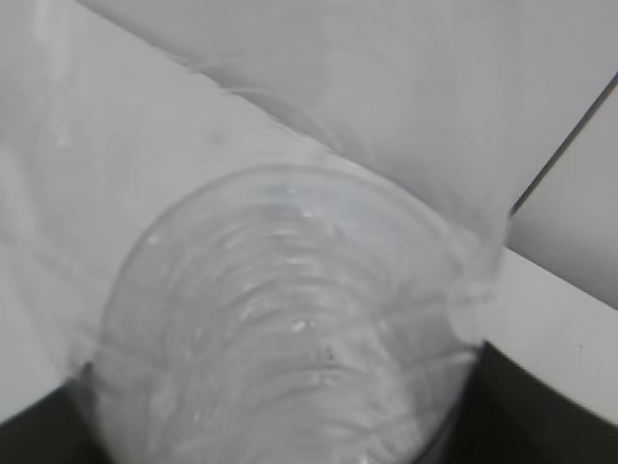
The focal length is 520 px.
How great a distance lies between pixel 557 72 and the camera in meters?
0.26

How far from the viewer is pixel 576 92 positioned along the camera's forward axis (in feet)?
0.87

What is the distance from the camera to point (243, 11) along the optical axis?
341 mm

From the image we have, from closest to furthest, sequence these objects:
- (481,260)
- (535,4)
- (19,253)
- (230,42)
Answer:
(535,4)
(19,253)
(481,260)
(230,42)

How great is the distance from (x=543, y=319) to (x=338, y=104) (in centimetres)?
18.4

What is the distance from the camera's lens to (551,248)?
34.2cm

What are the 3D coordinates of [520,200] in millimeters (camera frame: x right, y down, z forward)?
(133, -20, 329)

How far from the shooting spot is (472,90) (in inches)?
11.54

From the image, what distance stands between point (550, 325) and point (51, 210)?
0.962ft

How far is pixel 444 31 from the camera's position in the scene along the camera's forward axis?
278 millimetres

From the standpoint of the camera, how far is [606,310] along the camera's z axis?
1.028 ft

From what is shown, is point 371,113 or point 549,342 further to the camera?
point 371,113

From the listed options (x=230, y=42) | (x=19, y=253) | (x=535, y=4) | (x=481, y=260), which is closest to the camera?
(x=535, y=4)

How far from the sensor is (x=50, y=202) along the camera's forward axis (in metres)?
0.30

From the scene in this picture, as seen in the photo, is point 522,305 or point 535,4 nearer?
point 535,4

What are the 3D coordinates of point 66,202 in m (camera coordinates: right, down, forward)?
(-0.142, -0.017, 0.302)

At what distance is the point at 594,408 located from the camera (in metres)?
0.28

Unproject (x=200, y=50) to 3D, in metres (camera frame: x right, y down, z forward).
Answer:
(-0.081, -0.136, 0.383)

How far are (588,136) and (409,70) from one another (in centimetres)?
10.3

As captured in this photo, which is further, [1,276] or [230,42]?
[230,42]

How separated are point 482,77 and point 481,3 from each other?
0.133 feet

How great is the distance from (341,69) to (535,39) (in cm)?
11.7

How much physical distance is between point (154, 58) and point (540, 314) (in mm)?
315
